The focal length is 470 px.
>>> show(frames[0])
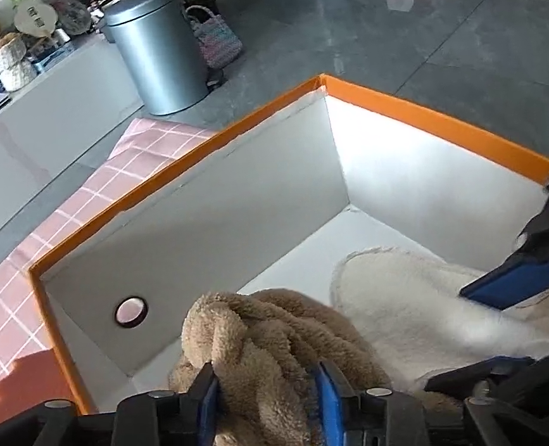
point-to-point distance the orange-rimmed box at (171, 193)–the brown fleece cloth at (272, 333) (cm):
14.0
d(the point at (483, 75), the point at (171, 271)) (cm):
127.0
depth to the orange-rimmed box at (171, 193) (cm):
26.1
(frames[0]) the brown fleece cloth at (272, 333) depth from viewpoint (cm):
14.5
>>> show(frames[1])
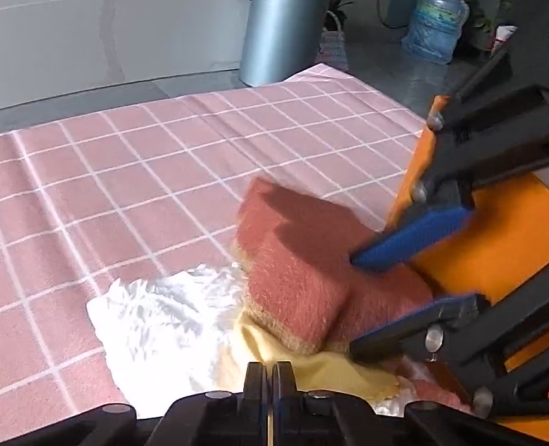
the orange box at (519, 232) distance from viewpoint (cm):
16.7
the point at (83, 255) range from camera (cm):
25.1
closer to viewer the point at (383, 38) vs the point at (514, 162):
point at (514, 162)
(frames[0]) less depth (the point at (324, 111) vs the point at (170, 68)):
point at (324, 111)
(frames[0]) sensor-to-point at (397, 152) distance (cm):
27.8
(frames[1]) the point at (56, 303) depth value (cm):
22.1
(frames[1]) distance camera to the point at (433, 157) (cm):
15.5
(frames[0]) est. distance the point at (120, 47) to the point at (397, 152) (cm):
133.5
